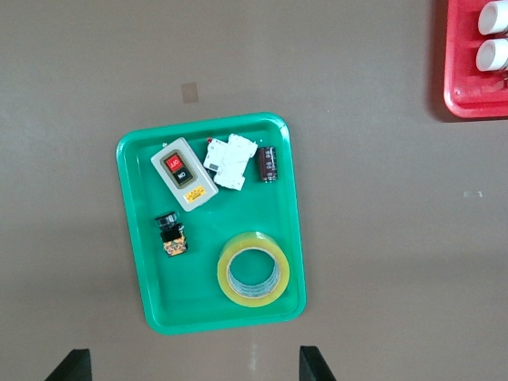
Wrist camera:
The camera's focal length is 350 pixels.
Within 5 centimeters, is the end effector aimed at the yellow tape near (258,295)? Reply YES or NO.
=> NO.
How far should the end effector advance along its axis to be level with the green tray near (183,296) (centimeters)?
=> About 42.6 centimeters along the axis.
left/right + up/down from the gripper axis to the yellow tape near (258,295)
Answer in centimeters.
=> Go 6.9 centimeters to the right and 8.7 centimeters down.
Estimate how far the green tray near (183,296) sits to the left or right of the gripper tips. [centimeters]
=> Close to 5.2 centimeters to the left.
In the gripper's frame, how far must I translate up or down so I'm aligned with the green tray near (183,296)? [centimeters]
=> The TCP, moving up or down in the gripper's frame to center on the green tray near (183,296), needs to go 10.4 centimeters down.
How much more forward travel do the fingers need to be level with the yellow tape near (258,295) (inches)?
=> The yellow tape near (258,295) is 15.0 inches ahead.
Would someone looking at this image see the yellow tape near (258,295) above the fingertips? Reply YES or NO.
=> YES.
